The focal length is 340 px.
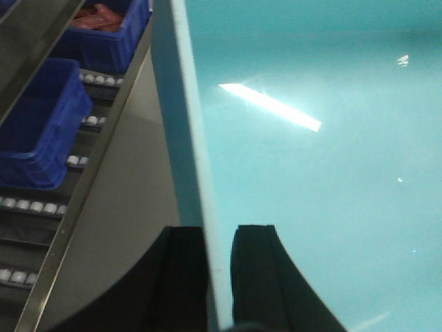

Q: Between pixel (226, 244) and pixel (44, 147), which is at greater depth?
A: Pixel (44, 147)
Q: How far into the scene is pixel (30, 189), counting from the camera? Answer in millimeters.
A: 931 mm
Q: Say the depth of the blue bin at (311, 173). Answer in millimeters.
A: 218 mm
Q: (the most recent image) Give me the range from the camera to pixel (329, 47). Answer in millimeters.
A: 249 mm
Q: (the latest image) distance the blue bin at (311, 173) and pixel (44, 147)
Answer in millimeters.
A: 787 mm
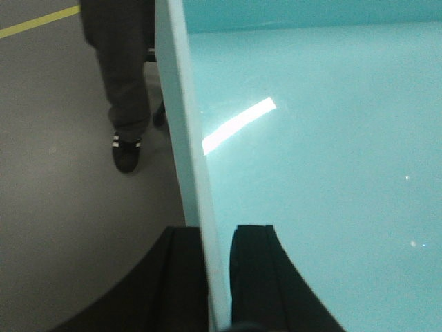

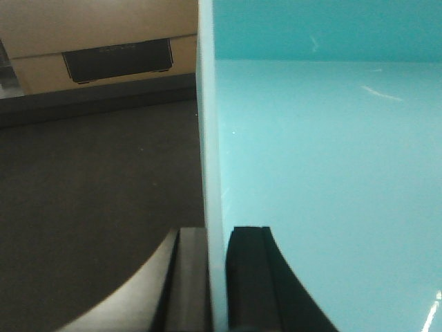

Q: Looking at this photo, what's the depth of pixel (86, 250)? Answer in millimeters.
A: 581 mm
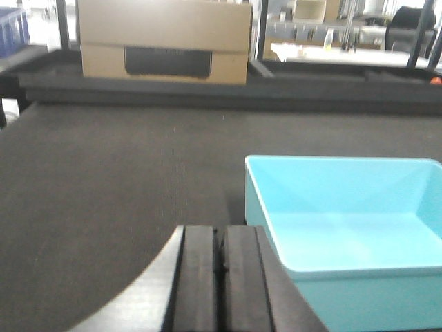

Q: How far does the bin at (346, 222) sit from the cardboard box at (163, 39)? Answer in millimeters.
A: 632 mm
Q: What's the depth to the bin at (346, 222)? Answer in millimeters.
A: 546 mm
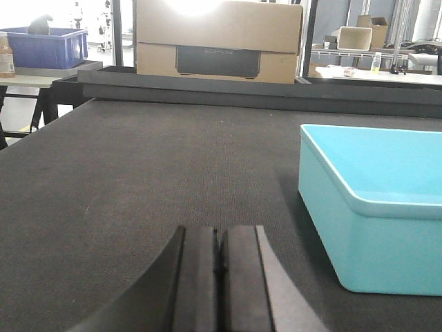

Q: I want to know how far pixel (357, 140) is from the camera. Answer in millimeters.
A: 495 mm
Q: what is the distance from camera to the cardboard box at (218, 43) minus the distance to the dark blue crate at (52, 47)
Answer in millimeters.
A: -204 mm
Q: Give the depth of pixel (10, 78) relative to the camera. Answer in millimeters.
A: 1101 mm
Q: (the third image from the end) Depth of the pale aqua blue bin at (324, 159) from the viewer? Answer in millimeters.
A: 214 mm
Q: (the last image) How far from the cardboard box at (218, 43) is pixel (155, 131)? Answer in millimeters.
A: 356 mm
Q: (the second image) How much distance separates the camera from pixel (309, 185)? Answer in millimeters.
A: 218 mm
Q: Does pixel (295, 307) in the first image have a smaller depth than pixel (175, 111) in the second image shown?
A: Yes
